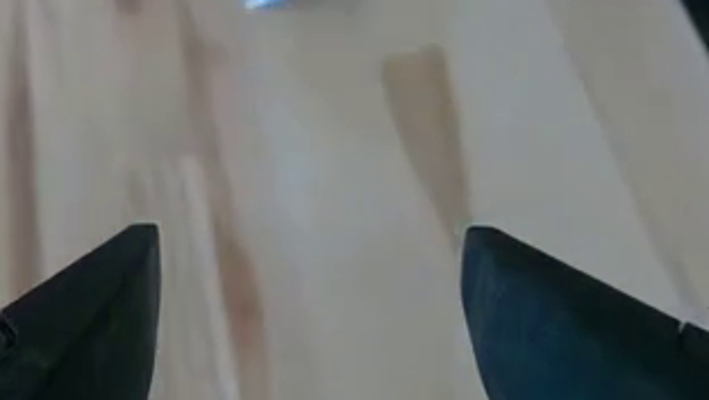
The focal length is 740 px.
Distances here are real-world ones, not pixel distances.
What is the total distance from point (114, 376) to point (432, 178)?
10.32 inches

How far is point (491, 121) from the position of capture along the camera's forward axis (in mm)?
339

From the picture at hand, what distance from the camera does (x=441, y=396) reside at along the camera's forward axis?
30.7cm

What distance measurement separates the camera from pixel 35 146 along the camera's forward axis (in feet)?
1.212

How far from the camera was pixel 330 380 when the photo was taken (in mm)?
315

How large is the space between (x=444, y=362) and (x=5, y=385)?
10.43 inches

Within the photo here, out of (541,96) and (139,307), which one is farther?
(541,96)

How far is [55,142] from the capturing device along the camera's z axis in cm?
36.8

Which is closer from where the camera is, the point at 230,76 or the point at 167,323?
the point at 167,323

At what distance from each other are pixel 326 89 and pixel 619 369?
293 mm

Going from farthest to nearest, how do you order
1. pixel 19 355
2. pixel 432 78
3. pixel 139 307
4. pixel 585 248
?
pixel 432 78, pixel 585 248, pixel 139 307, pixel 19 355

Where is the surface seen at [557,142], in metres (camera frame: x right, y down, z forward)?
(0.086, -0.026, 0.332)

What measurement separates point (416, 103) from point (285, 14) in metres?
0.085

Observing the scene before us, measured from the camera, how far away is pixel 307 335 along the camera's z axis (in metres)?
0.321

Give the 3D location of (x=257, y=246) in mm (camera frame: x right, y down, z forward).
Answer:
(-45, 21, 336)

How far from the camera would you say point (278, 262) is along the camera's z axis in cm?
33.3

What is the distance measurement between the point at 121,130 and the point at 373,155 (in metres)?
0.130

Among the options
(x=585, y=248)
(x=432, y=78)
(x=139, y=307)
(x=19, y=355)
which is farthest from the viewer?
(x=432, y=78)

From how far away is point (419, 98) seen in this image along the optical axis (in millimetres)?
347

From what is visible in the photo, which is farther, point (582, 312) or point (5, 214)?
point (5, 214)

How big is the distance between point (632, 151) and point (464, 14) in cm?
9.7

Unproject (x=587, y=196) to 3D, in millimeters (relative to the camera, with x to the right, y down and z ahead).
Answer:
(95, -2, 324)

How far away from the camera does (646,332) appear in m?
0.077
